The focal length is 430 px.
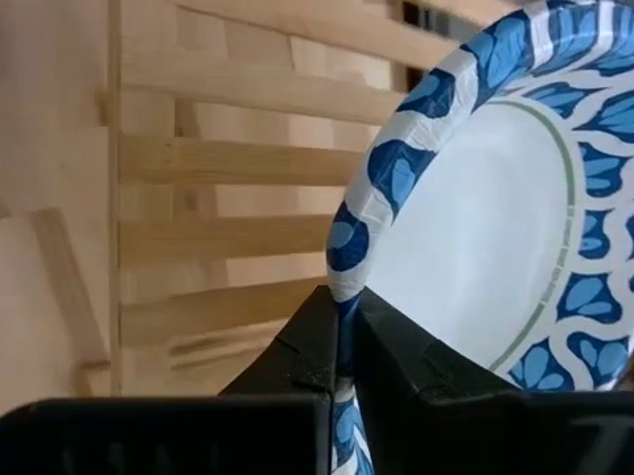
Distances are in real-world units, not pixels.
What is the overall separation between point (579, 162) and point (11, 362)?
335mm

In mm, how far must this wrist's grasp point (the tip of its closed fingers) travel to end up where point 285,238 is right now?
71

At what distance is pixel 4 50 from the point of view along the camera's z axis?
24.4cm

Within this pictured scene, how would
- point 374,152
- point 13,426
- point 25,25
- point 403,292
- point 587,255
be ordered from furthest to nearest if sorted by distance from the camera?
point 25,25 > point 587,255 > point 403,292 > point 374,152 > point 13,426

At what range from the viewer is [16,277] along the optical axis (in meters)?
0.268

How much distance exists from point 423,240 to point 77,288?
248 mm

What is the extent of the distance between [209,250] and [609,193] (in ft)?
0.491

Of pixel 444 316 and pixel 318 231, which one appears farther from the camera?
pixel 318 231

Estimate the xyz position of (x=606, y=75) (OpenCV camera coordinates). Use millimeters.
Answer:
(89, -50, 133)

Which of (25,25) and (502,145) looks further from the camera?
(25,25)

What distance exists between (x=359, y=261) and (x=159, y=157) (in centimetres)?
8.6

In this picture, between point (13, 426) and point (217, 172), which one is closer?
point (13, 426)

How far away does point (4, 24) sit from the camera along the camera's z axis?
0.794 ft

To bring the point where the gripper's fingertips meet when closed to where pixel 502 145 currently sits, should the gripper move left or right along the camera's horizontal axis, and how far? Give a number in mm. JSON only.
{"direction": "right", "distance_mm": 53}

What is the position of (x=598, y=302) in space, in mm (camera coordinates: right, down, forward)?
(110, 26, 168)

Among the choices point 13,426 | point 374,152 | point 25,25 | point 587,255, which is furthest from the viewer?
point 25,25

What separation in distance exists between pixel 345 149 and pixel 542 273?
95 mm

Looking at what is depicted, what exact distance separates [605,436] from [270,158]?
145 millimetres

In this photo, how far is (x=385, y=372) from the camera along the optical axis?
2.92 inches

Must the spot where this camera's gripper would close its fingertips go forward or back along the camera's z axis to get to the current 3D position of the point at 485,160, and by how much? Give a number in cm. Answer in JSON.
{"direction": "forward", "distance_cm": 3.6}

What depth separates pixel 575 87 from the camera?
5.39 inches

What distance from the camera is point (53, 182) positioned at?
27.0 cm

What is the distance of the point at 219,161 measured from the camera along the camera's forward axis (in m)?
0.154

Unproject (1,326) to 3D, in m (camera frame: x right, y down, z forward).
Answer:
(-0.199, 0.056, 0.269)

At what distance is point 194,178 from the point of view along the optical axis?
0.491 ft

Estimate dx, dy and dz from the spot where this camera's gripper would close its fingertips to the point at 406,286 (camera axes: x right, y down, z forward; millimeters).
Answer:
(20, -2, 35)

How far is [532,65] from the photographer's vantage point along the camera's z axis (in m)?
0.100
